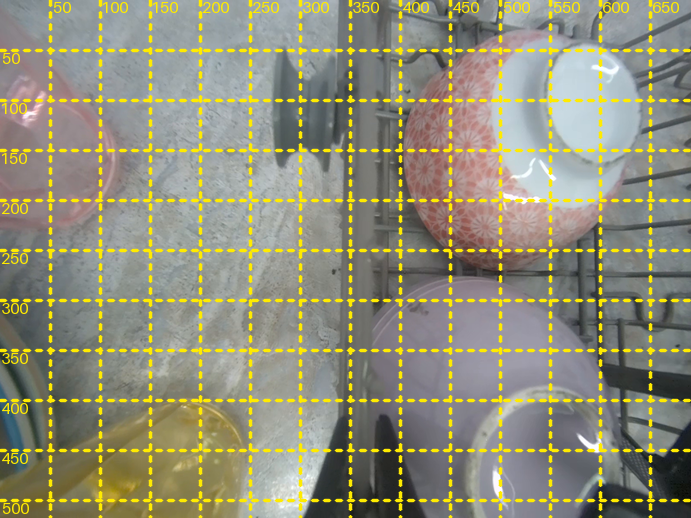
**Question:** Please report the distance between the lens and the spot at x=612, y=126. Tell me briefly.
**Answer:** The spot at x=612, y=126 sits about 0.109 m away.

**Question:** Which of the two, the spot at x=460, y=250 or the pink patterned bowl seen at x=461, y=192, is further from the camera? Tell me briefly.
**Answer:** My answer is the spot at x=460, y=250.

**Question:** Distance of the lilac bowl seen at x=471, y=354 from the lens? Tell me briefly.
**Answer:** Estimated at 0.092 m.

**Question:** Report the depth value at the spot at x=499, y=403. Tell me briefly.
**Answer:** The spot at x=499, y=403 sits about 0.073 m away.

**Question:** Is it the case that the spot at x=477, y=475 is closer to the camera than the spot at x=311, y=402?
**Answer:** Yes.

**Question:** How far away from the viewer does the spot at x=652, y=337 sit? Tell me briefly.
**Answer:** Its depth is about 0.181 m.

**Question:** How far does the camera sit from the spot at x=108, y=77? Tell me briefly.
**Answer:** I'd estimate 0.156 m.

